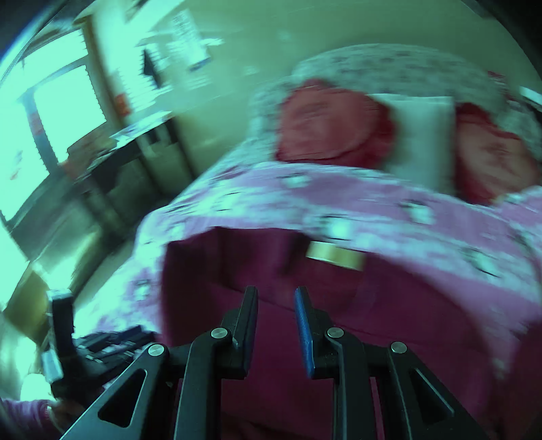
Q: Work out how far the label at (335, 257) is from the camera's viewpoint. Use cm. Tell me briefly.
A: I'd say 20.8 cm.
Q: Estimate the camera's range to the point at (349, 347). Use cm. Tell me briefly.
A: 6.4 cm, roughly.
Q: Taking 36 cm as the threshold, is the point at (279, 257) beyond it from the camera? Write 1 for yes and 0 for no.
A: 0
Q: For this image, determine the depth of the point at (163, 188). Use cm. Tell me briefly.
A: Looks like 213.8 cm.
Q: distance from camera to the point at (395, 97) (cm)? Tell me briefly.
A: Maybe 46.0 cm.
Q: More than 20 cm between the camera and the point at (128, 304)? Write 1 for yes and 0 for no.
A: 1
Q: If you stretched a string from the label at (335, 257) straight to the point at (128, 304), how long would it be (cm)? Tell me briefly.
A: Close to 35.4 cm.
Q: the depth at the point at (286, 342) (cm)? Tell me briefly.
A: Roughly 19.3 cm from the viewpoint.
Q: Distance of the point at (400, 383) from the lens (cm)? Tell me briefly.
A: It's roughly 4.4 cm from the lens.
